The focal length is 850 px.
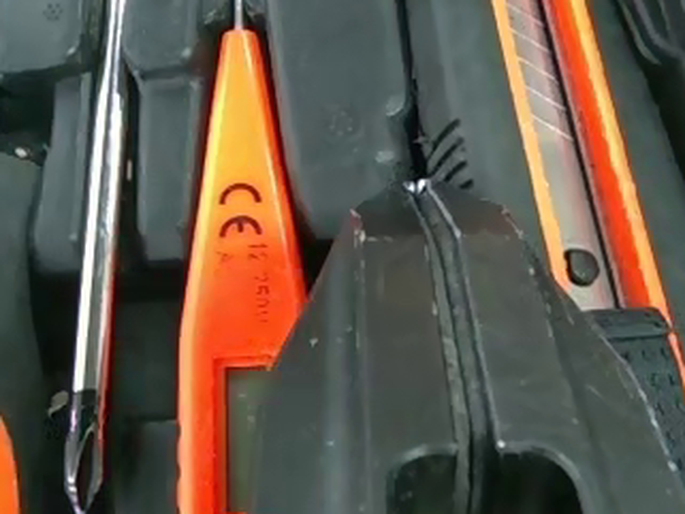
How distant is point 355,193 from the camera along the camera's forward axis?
0.11 meters

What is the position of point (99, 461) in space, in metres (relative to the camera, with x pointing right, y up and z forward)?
(-0.031, -0.026, 0.110)

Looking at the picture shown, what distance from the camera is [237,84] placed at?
4.79 inches

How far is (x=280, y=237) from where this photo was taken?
4.45 inches

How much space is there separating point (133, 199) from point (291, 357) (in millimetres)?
60

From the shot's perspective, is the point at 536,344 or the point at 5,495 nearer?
the point at 536,344

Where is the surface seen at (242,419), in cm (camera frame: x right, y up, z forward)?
(-1.2, -2.0, 10.6)

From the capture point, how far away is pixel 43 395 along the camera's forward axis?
0.371 ft

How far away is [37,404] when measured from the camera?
112mm

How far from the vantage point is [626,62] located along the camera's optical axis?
0.12 meters

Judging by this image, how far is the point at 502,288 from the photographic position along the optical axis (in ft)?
0.24

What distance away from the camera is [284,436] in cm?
6.3

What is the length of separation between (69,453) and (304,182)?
46 millimetres

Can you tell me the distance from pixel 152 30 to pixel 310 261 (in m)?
0.04

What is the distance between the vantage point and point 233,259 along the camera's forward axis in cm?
11.2

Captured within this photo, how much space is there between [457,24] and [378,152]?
0.81 inches

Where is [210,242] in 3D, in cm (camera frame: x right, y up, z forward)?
(-1.7, 0.2, 11.3)

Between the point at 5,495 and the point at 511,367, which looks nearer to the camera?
the point at 511,367

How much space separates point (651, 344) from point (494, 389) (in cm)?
4.5

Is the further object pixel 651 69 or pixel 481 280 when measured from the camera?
pixel 651 69
